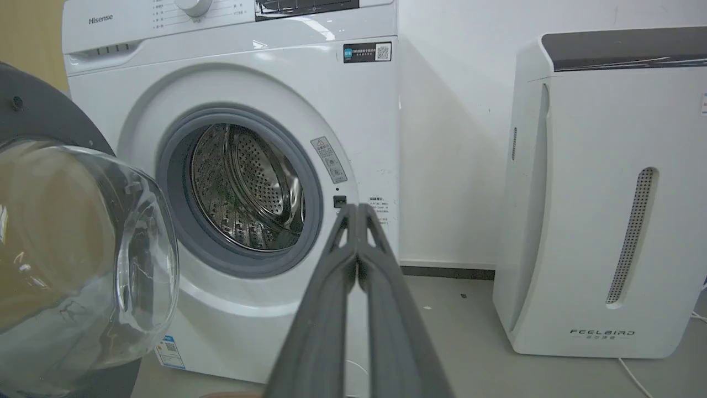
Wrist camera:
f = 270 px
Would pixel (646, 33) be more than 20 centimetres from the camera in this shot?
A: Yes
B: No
A
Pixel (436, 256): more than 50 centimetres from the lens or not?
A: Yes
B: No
A
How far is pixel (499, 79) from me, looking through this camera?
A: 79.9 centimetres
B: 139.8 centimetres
A
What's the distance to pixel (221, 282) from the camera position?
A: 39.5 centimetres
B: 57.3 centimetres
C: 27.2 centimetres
B
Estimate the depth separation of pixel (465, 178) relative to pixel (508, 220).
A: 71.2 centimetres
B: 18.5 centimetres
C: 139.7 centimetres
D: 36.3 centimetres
B
